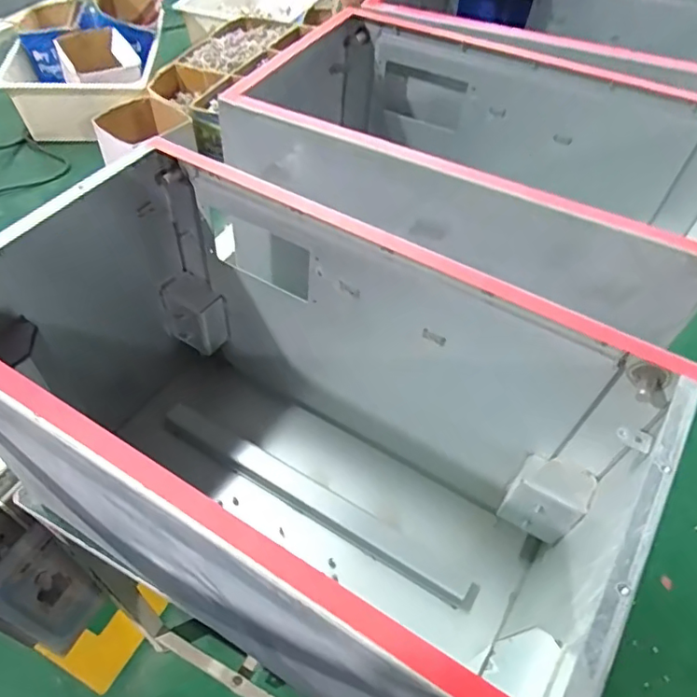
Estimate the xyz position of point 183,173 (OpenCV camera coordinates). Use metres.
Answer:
(-0.171, -0.172, 0.581)

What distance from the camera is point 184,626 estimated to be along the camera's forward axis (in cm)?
116.8

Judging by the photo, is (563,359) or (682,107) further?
(682,107)

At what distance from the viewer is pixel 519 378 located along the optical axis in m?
0.52

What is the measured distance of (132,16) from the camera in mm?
1281

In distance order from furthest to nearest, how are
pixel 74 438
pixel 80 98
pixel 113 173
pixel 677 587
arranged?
pixel 677 587
pixel 80 98
pixel 113 173
pixel 74 438

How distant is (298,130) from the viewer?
1.999 feet

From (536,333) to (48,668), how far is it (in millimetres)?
1274

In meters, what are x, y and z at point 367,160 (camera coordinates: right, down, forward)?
(0.015, -0.180, 0.586)

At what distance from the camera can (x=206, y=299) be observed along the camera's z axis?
2.160ft

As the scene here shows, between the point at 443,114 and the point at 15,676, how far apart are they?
140.7 centimetres

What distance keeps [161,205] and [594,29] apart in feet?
2.72

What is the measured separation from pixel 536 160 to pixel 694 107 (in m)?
0.18

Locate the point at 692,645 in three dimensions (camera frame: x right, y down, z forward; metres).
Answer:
(0.815, 0.712, 1.244)

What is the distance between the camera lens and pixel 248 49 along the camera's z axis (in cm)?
120.9

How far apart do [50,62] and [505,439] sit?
4.004 ft

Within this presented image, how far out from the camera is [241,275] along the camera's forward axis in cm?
62.8

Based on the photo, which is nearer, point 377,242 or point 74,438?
point 74,438

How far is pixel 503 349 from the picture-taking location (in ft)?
1.69

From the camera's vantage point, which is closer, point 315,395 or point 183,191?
point 183,191

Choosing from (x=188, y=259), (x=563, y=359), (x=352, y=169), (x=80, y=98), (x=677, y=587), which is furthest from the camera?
(x=677, y=587)

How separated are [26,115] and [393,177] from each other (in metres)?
0.90

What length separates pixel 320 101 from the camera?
0.89 m
